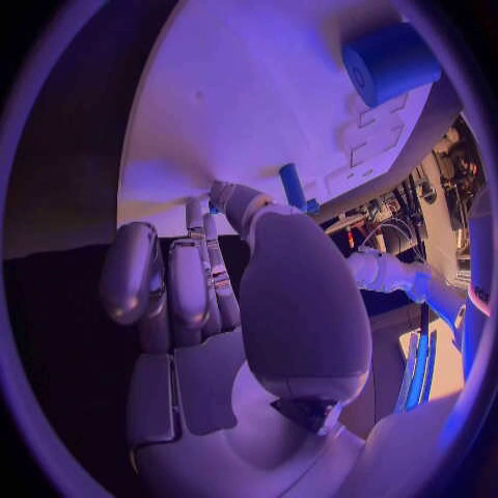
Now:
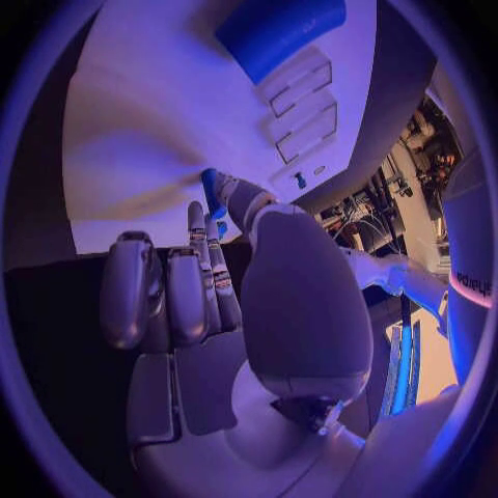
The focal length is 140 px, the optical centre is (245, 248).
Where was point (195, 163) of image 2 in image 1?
[279, 154]
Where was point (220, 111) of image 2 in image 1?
[320, 110]
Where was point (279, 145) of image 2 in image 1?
[354, 152]
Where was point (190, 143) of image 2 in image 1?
[284, 134]
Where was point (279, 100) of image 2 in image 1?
[367, 114]
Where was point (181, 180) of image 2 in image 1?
[259, 168]
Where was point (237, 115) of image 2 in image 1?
[330, 118]
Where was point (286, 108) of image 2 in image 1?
[368, 122]
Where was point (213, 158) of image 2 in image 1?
[295, 152]
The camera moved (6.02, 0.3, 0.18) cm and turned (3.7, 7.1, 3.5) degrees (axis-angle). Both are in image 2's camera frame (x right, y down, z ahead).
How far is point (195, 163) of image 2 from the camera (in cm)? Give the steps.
Match in image 1: (279, 154)
Lens distortion: too large to triangulate
Depth by eye ≈ 12.0 cm
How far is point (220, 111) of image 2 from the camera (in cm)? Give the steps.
Match in image 1: (320, 110)
Lens distortion: too large to triangulate
Depth by eye ≈ 8.6 cm
